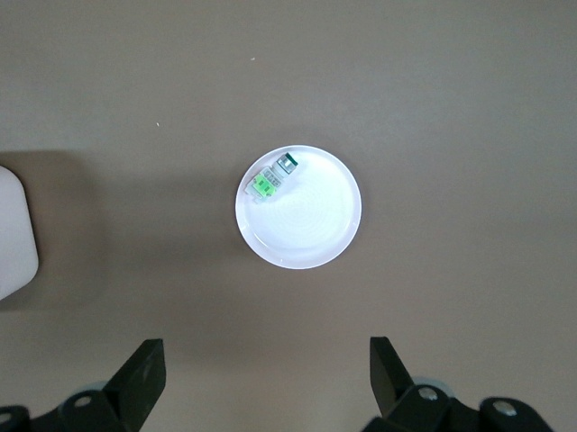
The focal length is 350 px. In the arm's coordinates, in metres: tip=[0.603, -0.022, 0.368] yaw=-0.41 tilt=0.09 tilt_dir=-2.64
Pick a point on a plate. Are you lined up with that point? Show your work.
Plate: at (303, 227)
Spot straight below the gripper: (294, 211)
Offset right in the image ≈ 0.013 m
Offset up in the image ≈ -0.025 m
Image right, in the arm's axes = (cos(yaw), sin(yaw)) = (cos(-0.41), sin(-0.41)) = (0.917, -0.399)
Image up, in the arm's axes = (-sin(yaw), cos(yaw)) = (0.399, 0.917)
Move = offset right × image right + offset up × image up = 0.013 × (0.917, -0.399) + (-0.025) × (0.399, 0.917) = (0.002, -0.028) m
Goal = tip + move = (0.603, -0.022) + (0.002, -0.028) = (0.605, -0.050) m
Distance to move = √(0.002² + (-0.028)²) = 0.028 m
Lined up (within 0.02 m)? 0.028 ≥ 0.02, so no
